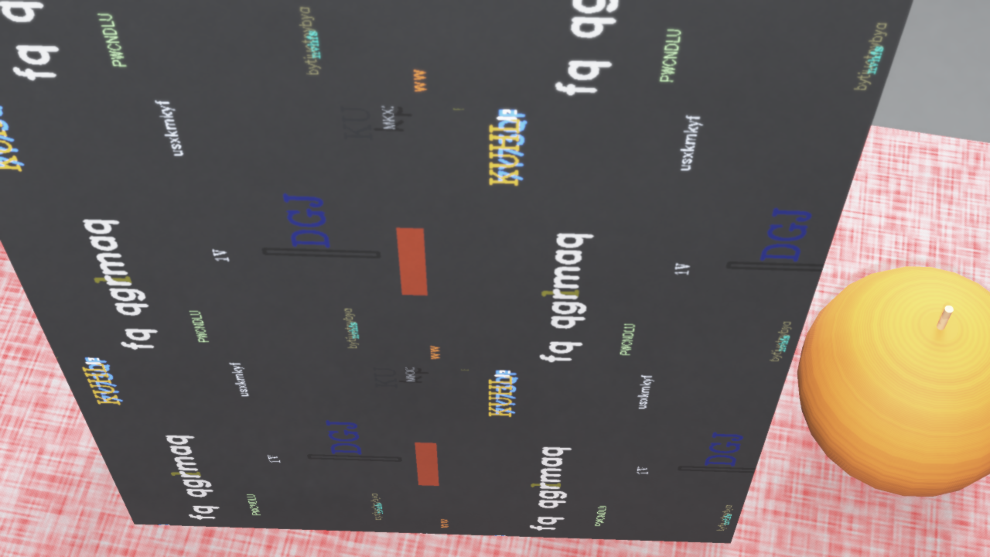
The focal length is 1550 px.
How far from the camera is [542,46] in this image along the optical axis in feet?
1.00

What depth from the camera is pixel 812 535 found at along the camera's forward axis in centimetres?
50.8

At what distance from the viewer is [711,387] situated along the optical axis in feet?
1.37

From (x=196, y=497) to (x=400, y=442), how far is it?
7.9 cm

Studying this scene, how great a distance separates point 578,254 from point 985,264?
257 millimetres

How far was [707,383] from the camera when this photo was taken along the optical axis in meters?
0.42

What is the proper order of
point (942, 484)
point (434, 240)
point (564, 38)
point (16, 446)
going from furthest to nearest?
point (16, 446)
point (942, 484)
point (434, 240)
point (564, 38)

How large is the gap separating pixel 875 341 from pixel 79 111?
25.8 cm

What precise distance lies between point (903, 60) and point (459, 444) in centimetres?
116.9

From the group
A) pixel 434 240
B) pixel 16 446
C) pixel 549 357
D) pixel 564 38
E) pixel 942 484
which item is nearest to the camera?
pixel 564 38

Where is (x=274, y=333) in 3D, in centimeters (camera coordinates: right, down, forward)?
(-5.7, 1.4, 40.1)

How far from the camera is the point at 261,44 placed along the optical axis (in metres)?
0.31

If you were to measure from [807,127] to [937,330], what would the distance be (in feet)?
0.56

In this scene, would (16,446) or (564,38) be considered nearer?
(564,38)

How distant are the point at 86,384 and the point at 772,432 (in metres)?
0.23

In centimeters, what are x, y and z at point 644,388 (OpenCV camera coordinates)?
(4.1, 3.0, 41.9)

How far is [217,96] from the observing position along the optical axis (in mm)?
320

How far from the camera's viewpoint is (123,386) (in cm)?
42.8

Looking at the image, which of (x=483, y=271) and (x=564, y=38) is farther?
(x=483, y=271)

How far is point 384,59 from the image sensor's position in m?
0.31

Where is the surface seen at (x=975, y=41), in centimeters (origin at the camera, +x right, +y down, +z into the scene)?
(47.5, -23.4, 152.8)

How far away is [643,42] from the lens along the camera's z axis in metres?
0.30

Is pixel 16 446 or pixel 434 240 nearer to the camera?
pixel 434 240
